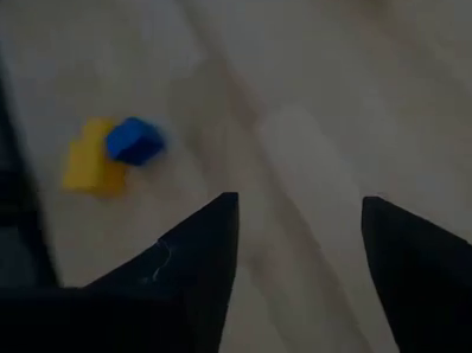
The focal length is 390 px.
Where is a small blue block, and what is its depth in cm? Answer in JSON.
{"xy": [132, 140], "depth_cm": 28.4}
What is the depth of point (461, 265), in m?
0.07
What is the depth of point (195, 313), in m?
0.07
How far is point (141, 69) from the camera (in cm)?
34.0
